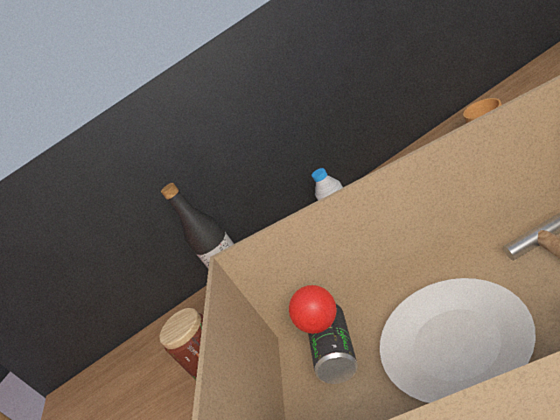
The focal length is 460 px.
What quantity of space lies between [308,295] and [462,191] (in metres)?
0.295

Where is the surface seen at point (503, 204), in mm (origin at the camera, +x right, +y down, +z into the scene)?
(362, -9, 742)

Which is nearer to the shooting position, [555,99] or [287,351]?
[555,99]

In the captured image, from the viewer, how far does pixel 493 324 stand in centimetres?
64.6

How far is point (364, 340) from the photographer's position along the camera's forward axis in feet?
2.446

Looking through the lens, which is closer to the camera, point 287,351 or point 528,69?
point 287,351

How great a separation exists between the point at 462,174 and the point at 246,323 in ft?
1.368

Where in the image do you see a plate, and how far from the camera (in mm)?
[455,338], 660 mm

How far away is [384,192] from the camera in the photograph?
2.351 feet

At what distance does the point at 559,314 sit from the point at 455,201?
8.50 inches

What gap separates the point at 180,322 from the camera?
2.588 ft

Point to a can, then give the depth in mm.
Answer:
(333, 352), 674 mm

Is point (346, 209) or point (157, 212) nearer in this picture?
point (346, 209)

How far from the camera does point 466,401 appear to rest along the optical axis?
0.366 metres

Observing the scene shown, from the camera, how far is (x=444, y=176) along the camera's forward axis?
0.709 metres

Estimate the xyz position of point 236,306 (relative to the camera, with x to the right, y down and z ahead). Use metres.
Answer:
(-0.071, 0.158, 0.744)

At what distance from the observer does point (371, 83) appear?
1.079 metres

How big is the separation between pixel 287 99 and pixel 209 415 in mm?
714

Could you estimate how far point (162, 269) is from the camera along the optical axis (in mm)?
1095
